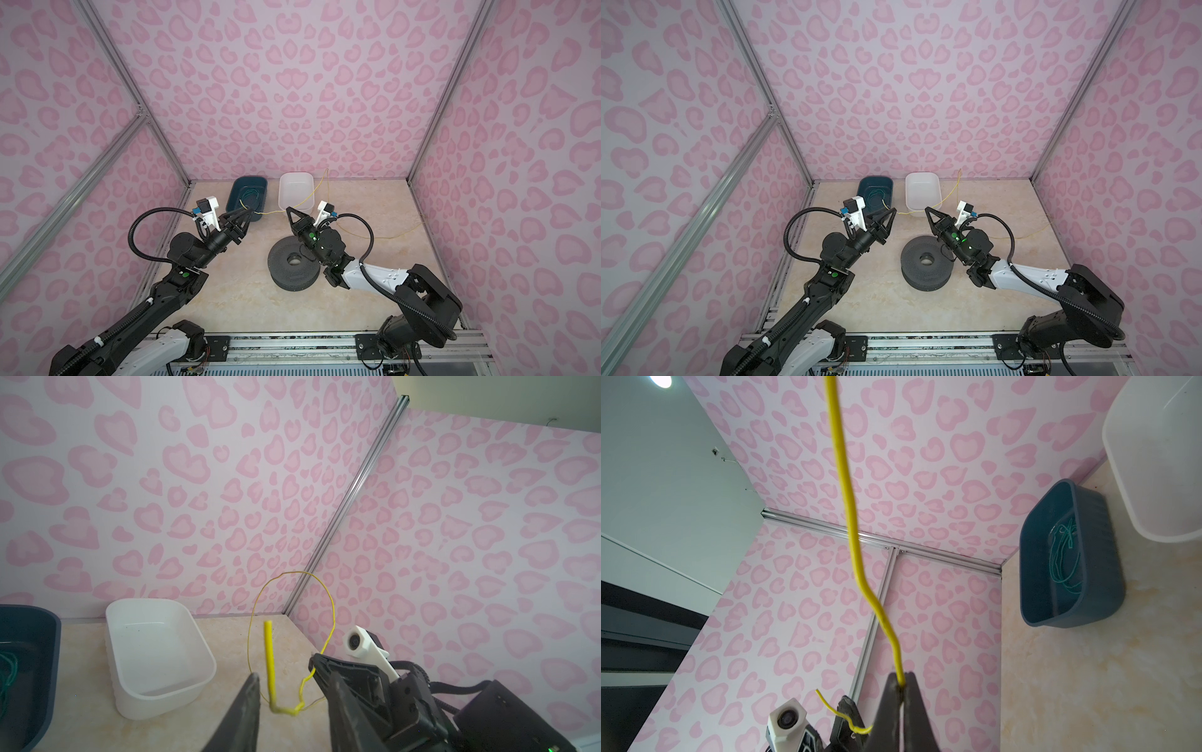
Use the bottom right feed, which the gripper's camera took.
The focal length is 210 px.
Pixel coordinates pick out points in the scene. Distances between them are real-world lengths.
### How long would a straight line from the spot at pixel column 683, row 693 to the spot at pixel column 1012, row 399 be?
~1.07 metres

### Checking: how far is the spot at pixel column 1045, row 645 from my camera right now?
That's 0.43 metres.

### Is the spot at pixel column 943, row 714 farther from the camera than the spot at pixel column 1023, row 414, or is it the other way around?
The spot at pixel column 943, row 714 is the farther one.

